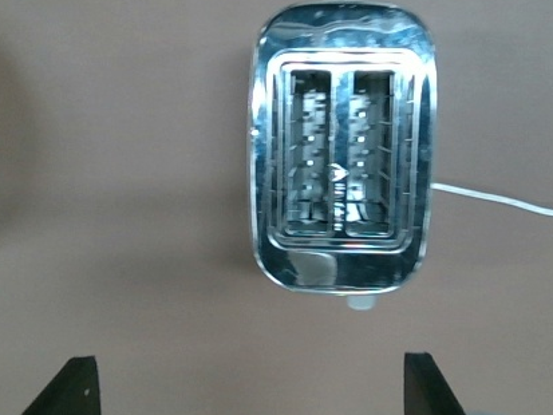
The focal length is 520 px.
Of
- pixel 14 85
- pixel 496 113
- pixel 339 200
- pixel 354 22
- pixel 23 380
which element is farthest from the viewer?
pixel 23 380

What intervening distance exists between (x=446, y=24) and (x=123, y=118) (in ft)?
1.30

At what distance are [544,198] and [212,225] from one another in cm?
39.8

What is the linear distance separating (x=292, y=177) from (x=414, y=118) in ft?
0.38

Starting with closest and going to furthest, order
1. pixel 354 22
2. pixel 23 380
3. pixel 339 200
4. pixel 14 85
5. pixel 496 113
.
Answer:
pixel 354 22
pixel 339 200
pixel 496 113
pixel 14 85
pixel 23 380

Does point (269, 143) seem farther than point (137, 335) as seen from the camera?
No

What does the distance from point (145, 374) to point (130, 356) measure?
3.0cm

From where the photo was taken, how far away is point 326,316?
0.65 m

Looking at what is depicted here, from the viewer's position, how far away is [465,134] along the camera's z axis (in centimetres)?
59.6

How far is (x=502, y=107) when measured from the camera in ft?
1.93

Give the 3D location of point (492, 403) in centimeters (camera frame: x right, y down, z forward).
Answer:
(26.9, 24.5, 65.4)

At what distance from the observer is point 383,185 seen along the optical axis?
1.480 ft

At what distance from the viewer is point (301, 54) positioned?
419 millimetres

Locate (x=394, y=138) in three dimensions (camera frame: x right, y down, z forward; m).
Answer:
(0.100, -0.059, 0.437)

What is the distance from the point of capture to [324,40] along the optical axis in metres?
0.41

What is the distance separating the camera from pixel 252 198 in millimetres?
450

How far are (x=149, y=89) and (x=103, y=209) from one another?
0.16 meters

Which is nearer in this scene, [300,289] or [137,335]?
[300,289]

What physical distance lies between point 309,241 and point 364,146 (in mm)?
95

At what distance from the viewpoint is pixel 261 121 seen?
17.14 inches

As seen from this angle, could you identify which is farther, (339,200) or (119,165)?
(119,165)

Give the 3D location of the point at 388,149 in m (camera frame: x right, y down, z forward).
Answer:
(0.097, -0.050, 0.441)

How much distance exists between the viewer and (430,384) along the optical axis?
5.09 inches
